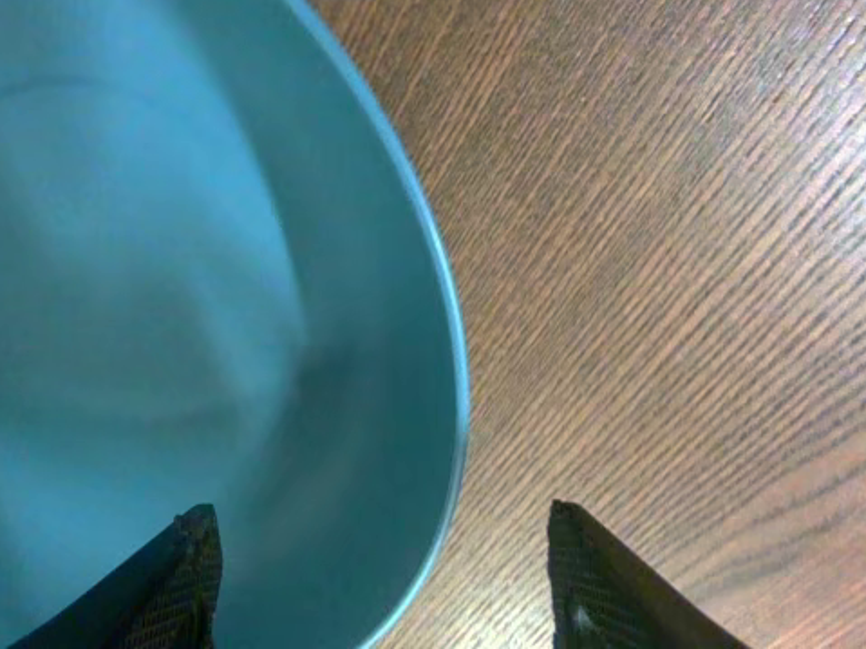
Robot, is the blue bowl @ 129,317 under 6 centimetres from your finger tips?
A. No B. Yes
A.
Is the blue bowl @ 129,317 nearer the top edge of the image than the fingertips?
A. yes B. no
A.
